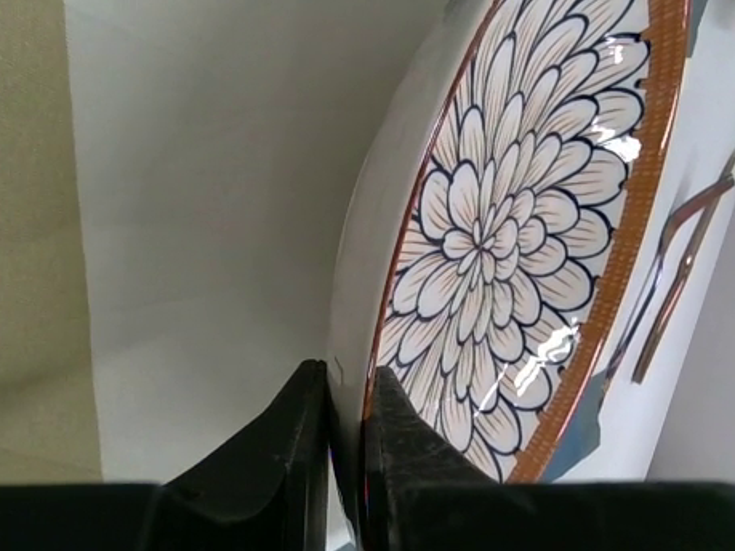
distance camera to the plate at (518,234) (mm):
234
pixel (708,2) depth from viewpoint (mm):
347
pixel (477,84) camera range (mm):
177
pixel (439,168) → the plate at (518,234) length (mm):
67
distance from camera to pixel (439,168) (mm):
179
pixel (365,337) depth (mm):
115
